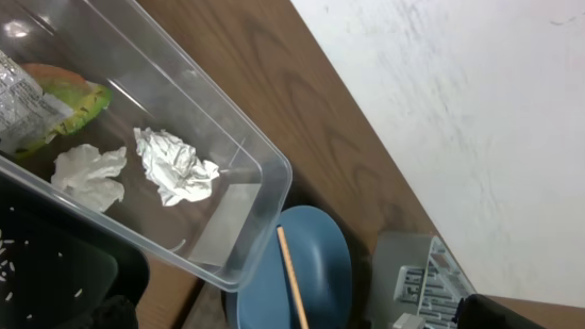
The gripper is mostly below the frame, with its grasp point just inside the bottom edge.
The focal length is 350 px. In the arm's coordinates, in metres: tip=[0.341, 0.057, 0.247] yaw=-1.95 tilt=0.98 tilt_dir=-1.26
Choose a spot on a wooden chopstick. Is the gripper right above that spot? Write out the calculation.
Wooden chopstick: at (300, 313)
Going straight down, the gripper lands at: (41, 254)
Error right in the picture: about 0.272 m
Error up in the picture: about -0.086 m
Picture right, in the arm's axes = (cos(yaw), sin(yaw)) = (cos(-1.95), sin(-1.95)) = (-0.370, -0.929)
Picture up, in the arm's axes = (-sin(yaw), cos(yaw)) = (0.929, -0.370)
Move = error right * picture right + error up * picture up = 0.272 * (-0.370, -0.929) + (-0.086) * (0.929, -0.370) = (-0.181, -0.221) m
Target = tip + move = (0.341, 0.057) + (-0.181, -0.221) = (0.160, -0.164) m
Length of the move = sqrt((-0.181)^2 + (-0.221)^2) = 0.286 m
Lined up (within 0.02 m)? 0.286 >= 0.02, so no
